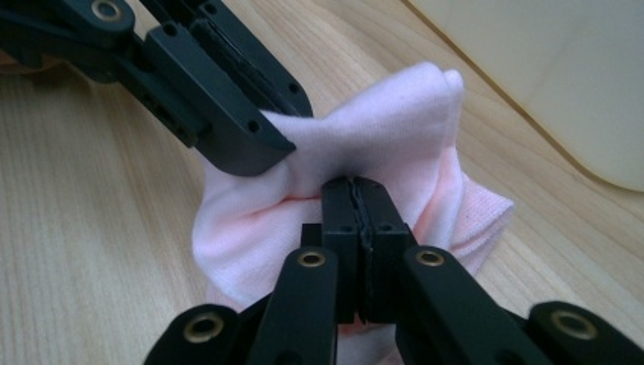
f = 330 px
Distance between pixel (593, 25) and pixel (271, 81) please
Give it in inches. roughly 4.1 in
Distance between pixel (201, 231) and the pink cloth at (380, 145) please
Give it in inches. roughly 2.1 in
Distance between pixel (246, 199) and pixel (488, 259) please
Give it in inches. roughly 3.2 in
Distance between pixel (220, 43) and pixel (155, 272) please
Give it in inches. roughly 3.0 in
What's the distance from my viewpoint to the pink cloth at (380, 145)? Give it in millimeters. roughly 81 mm
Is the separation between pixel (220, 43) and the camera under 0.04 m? no
